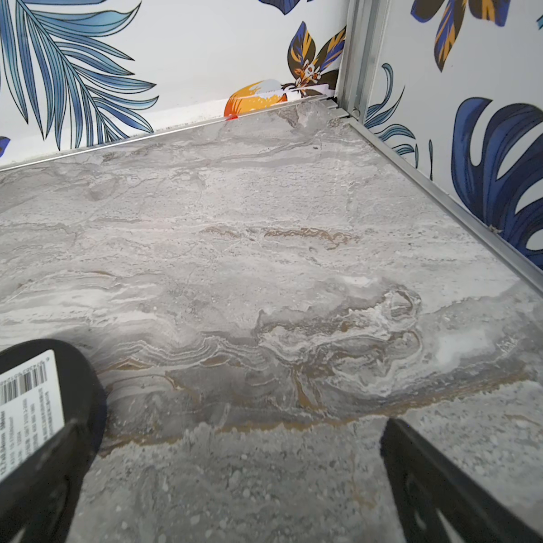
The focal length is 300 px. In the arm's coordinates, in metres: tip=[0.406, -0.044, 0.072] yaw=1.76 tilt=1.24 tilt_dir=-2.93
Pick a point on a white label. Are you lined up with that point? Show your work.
White label: pixel (29, 419)
Spot straight below the gripper: (250, 486)
Error right in the picture ≈ -0.106 m
Error up in the picture ≈ 0.022 m
Picture right, in the arm's axes = (cos(yaw), sin(yaw)) = (cos(1.76), sin(1.76)) = (-0.188, 0.982)
Picture up, in the arm's axes = (-sin(yaw), cos(yaw)) = (-0.982, -0.188)
Move = error right × picture right + error up × picture up = -0.106 × (-0.188, 0.982) + 0.022 × (-0.982, -0.188) = (-0.002, -0.108) m
New position = tip + move = (0.406, -0.044) + (-0.002, -0.108) = (0.404, -0.152) m
Length of the move = √((-0.002)² + (-0.108)²) = 0.108 m
Lined up (within 0.02 m)? 0.108 ≥ 0.02, so no
